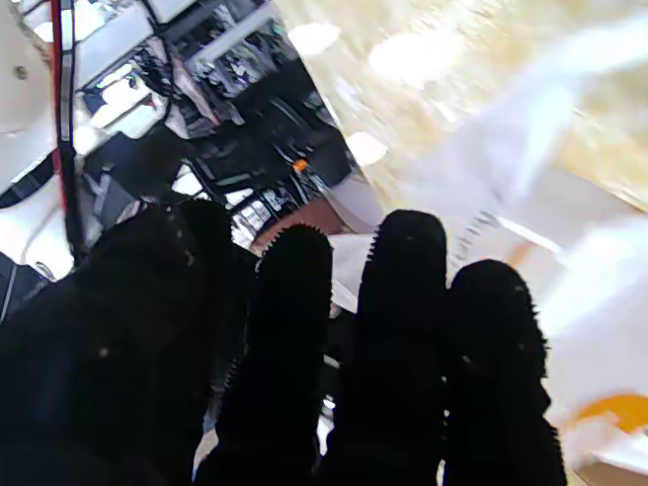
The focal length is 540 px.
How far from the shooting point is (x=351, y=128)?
2.612ft

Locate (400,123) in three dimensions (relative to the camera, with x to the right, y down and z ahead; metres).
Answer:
(0.078, -0.129, 0.634)

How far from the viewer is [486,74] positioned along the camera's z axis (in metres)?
0.441

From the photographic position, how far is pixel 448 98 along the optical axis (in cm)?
51.0

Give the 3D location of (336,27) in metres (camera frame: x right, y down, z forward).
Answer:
(0.009, -0.235, 0.624)

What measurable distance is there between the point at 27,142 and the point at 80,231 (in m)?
0.049

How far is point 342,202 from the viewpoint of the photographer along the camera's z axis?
111.8 cm

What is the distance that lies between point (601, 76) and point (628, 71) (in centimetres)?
2.0

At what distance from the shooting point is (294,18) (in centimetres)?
71.8

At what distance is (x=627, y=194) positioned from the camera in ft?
1.281

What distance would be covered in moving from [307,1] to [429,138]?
0.722ft

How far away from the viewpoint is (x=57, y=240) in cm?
23.2

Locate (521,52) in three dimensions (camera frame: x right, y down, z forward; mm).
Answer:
(123, -122, 392)

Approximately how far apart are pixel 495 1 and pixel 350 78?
312mm

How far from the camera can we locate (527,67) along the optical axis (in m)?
0.395

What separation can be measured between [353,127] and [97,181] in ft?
1.984

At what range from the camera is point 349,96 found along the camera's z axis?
725 mm
